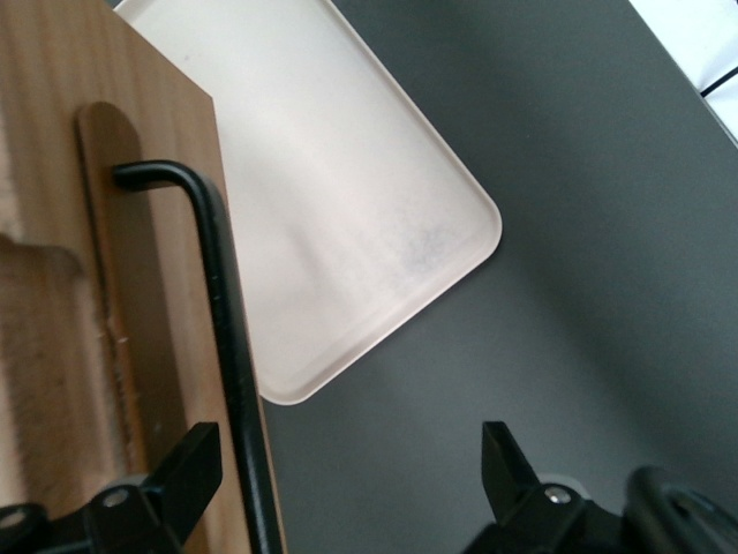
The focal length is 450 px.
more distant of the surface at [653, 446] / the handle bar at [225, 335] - the surface at [653, 446]
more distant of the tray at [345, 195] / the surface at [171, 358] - the tray at [345, 195]
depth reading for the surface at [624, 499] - 39.0 cm
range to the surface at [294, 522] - 41.8 cm
